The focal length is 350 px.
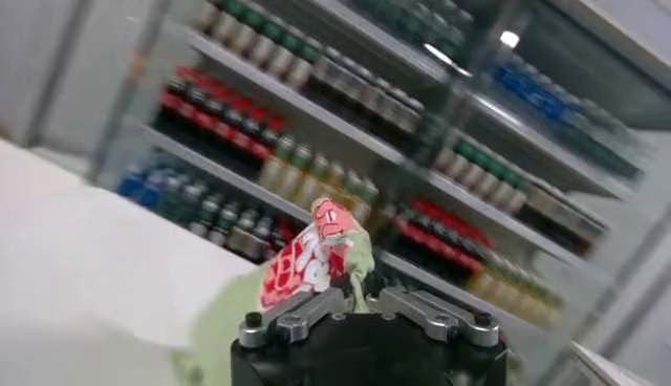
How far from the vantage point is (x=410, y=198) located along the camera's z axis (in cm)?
122.0

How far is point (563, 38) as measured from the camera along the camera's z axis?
1.236 metres

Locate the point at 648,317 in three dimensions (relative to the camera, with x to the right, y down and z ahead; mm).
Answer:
(2026, 789, 2232)

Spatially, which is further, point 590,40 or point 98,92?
point 98,92

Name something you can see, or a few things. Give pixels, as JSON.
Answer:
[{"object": "shirt", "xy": [354, 252]}]

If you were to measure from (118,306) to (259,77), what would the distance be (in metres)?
0.961

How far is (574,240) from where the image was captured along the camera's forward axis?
148.5 cm

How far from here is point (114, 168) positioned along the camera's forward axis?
1260 mm

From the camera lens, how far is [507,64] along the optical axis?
4.275ft

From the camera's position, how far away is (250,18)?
46.12 inches

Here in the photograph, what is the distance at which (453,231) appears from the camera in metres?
1.404

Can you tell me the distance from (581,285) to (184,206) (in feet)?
5.523

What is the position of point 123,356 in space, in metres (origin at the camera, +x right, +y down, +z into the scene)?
(-0.200, 0.148, 0.316)

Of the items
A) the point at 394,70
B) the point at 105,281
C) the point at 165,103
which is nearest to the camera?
the point at 105,281

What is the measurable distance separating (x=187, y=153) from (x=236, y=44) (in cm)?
41.3

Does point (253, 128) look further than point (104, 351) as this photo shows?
Yes

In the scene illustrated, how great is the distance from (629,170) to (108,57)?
93.01 inches

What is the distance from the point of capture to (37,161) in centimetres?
51.4
